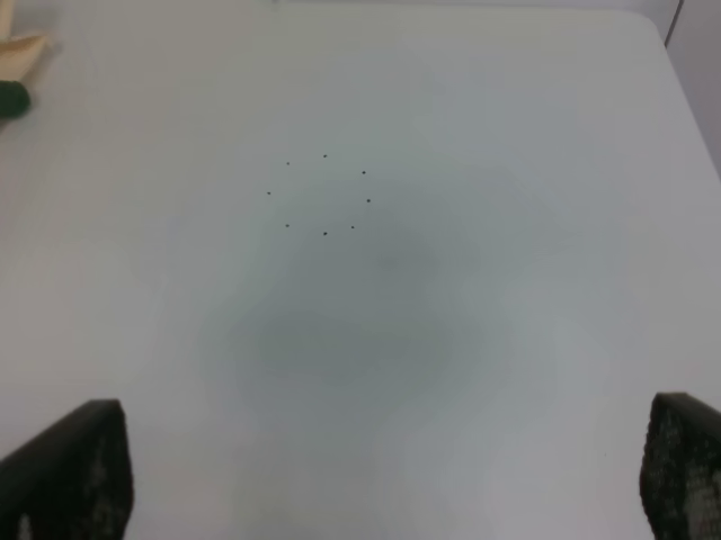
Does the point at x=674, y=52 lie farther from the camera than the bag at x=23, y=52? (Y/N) Y
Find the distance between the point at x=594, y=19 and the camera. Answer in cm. It's 70.1 cm away.
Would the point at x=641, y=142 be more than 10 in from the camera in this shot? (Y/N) Y
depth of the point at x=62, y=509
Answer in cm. 10.2 cm, roughly.
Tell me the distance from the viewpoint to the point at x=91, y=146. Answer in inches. 21.7 in from the camera.
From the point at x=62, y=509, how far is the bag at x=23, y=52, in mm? Close to 606 mm.
